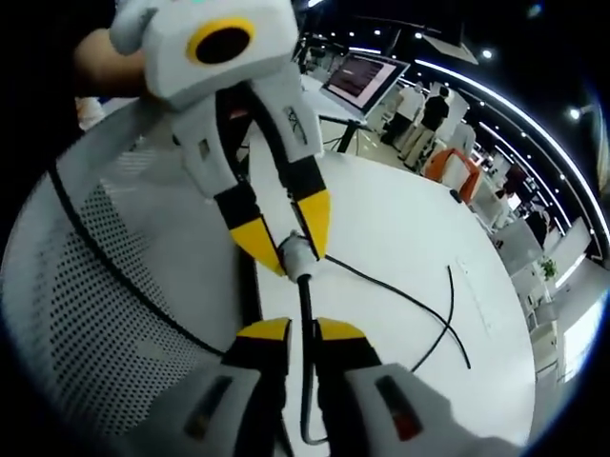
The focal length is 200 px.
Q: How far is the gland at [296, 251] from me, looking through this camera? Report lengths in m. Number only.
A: 0.134
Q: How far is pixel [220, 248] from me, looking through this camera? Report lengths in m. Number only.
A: 0.288
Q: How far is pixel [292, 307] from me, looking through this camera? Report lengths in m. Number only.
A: 0.264
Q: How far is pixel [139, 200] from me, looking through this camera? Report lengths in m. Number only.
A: 0.281
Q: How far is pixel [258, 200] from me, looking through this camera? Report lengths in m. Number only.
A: 0.380
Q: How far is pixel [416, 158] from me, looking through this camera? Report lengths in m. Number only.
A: 3.419
